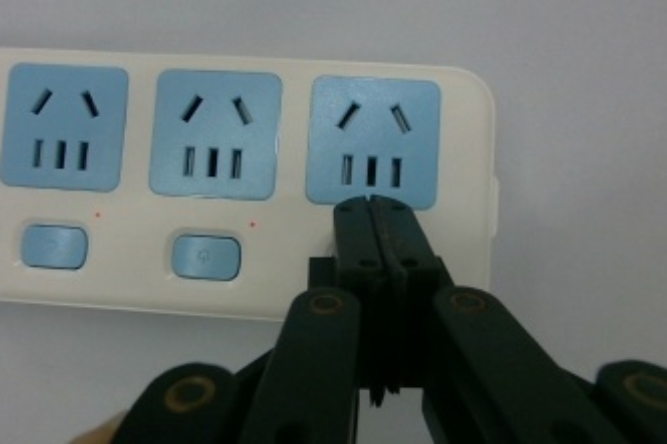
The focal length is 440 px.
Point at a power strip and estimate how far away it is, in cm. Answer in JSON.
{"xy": [127, 177], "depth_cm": 11.7}
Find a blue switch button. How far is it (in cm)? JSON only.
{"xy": [207, 256], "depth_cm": 11.5}
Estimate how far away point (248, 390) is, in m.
0.062
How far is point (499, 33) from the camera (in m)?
0.147
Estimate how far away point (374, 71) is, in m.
0.117
